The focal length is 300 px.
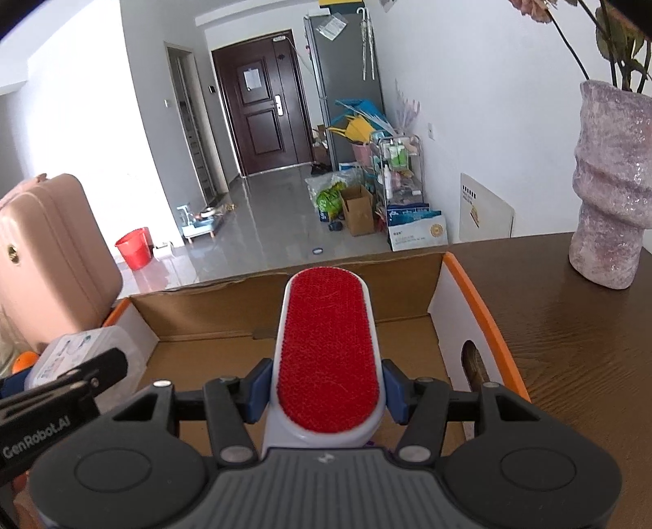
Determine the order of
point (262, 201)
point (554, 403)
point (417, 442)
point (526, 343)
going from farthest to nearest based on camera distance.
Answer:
1. point (262, 201)
2. point (526, 343)
3. point (554, 403)
4. point (417, 442)

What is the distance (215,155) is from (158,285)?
2074 millimetres

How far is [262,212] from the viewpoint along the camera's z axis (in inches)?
113.75

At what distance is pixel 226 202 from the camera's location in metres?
3.342

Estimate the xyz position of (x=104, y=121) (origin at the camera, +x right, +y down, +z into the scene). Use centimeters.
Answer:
(-191.5, -148.1, 174.5)

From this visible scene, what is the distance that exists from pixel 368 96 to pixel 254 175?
97.00 inches

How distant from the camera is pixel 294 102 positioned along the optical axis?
3.684 meters

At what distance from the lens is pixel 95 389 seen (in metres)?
0.112

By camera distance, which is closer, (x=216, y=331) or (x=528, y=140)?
(x=216, y=331)

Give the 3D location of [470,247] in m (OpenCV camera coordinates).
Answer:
(0.193, -0.063, 0.376)

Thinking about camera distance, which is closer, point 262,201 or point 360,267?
point 360,267

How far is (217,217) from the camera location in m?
2.735

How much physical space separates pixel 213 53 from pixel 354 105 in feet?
9.415

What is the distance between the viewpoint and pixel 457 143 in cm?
112.3

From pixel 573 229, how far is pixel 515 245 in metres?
0.394

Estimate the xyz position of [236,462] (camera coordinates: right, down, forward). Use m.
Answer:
(-0.019, 0.035, 0.053)

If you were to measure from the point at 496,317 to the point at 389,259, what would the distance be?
128 mm

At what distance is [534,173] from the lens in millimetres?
655

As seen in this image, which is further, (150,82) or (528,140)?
(150,82)

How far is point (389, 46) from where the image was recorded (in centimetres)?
159.0

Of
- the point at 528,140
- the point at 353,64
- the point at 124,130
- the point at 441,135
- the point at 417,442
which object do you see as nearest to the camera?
the point at 417,442

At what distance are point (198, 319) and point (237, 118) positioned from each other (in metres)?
4.469

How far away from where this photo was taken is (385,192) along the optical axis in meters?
1.780
